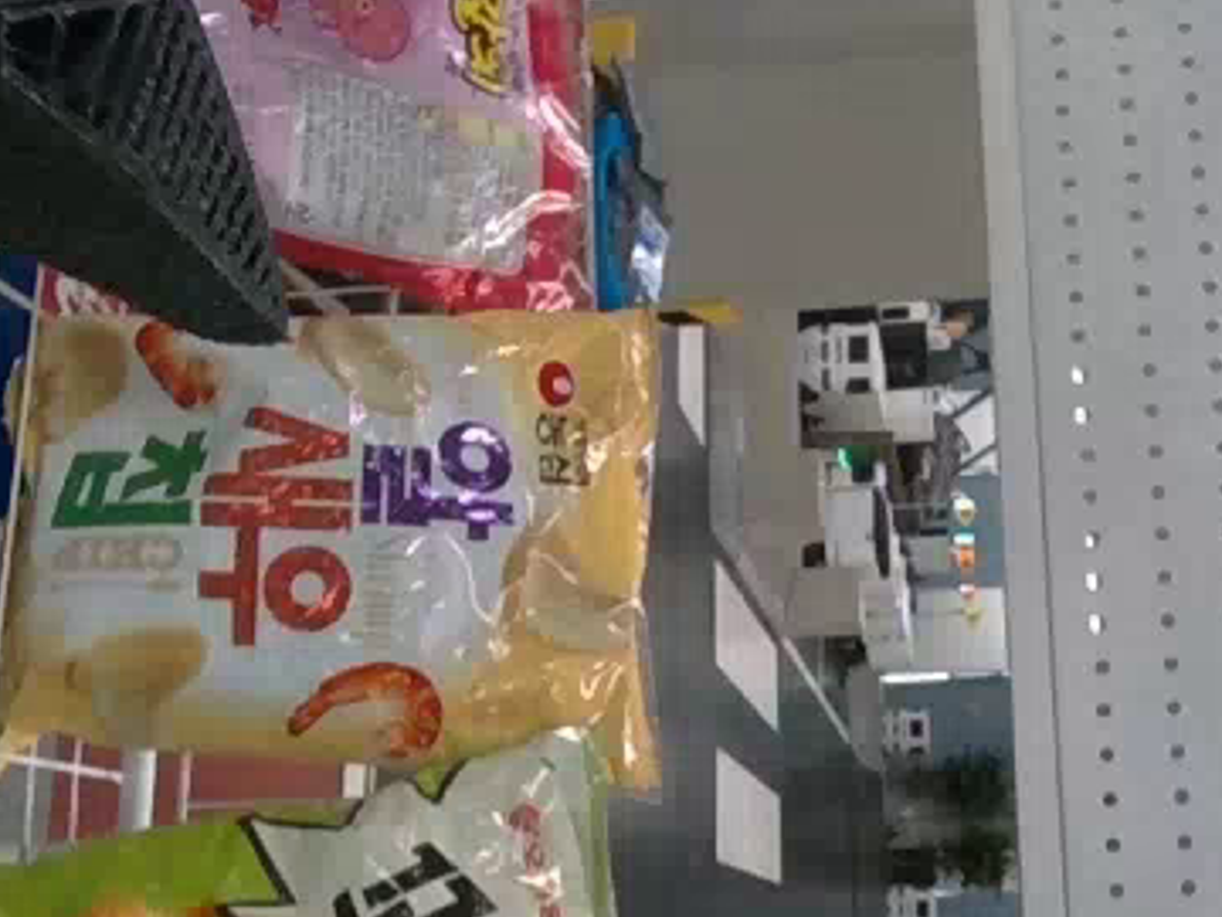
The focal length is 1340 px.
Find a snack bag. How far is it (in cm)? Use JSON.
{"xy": [347, 545], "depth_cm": 45.0}
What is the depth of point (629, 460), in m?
0.49
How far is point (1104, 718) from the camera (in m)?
0.48
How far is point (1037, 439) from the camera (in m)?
0.50
